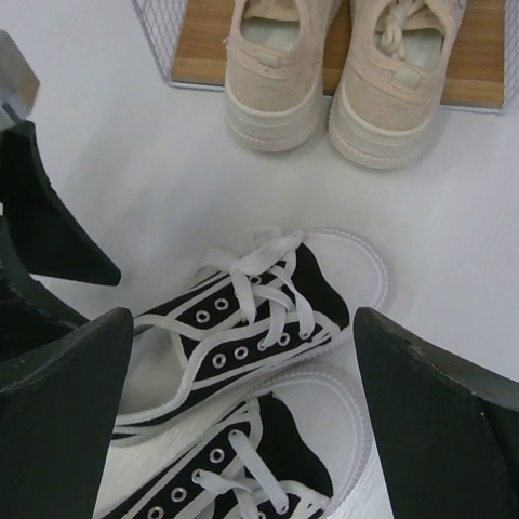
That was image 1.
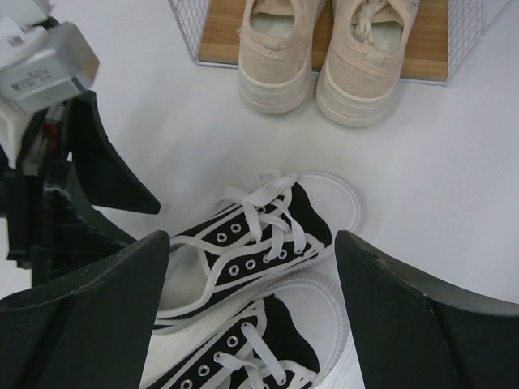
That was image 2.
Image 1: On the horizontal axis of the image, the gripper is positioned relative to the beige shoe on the left.
